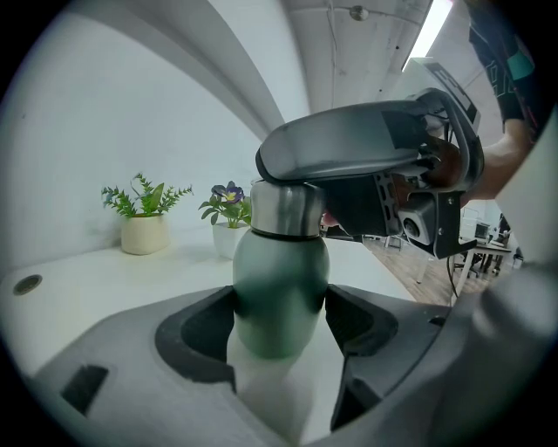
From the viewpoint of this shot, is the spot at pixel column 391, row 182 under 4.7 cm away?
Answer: Nope
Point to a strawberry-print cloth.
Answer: No strawberry-print cloth in view
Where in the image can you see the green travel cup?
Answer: column 280, row 280
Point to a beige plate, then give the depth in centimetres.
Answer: Not in view
